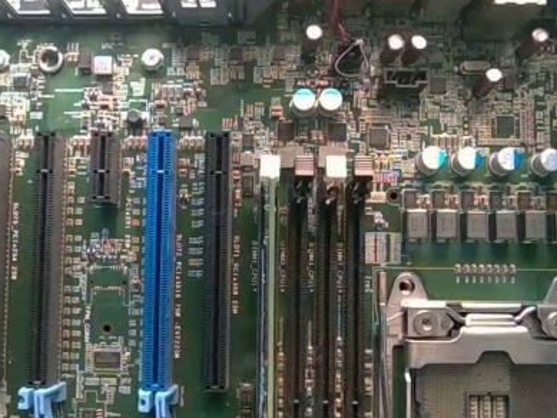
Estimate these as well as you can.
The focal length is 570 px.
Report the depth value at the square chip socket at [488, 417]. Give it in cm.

About 19.6 centimeters from the camera.

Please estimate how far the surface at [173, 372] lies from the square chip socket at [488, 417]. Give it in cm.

That's roughly 11.2 centimeters.

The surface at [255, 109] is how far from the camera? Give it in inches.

Looks like 8.3 inches.

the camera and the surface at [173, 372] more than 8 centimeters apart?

Yes.

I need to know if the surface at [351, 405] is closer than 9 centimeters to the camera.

No.

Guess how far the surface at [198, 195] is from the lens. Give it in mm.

The depth is 205 millimeters.

